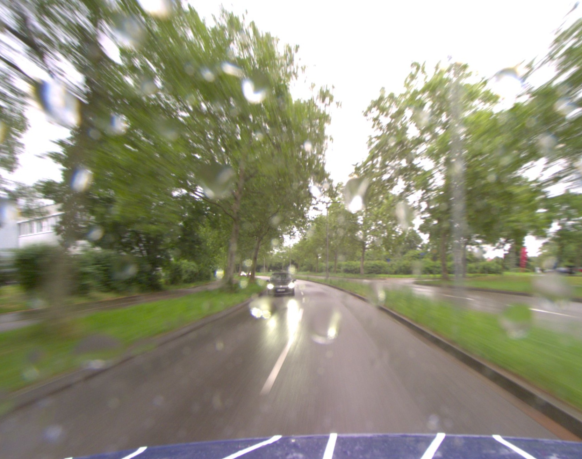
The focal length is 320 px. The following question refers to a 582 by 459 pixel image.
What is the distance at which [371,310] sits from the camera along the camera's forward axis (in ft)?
42.3

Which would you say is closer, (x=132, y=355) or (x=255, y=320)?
(x=132, y=355)

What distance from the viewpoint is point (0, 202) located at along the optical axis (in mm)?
25373

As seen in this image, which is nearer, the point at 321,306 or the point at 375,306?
the point at 375,306

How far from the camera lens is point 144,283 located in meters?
24.2

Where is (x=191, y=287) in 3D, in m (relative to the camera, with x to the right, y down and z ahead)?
(-9.81, 6.04, 33.54)

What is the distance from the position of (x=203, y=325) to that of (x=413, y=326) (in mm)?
6557

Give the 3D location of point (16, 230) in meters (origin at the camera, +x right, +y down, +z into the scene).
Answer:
(-37.45, 0.65, 50.65)

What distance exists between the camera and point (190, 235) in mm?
26611

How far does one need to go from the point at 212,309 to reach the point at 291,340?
20.6ft

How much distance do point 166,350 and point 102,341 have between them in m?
1.89

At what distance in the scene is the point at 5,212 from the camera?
88.2ft

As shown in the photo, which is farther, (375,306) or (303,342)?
(375,306)

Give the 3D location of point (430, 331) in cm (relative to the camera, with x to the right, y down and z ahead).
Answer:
(313, 225, 651)

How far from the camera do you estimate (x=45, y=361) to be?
243 inches

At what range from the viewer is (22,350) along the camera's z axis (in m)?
6.80

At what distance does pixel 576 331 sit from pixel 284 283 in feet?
52.1

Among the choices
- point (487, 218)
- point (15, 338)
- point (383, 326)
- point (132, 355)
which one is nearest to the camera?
point (132, 355)

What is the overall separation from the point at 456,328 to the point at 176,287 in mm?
28581

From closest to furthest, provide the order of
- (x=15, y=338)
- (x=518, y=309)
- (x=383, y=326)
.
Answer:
(x=15, y=338) < (x=383, y=326) < (x=518, y=309)

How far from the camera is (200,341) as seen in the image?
838 cm

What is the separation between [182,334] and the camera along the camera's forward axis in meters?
8.89

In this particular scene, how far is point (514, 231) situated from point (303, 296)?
16.9 metres
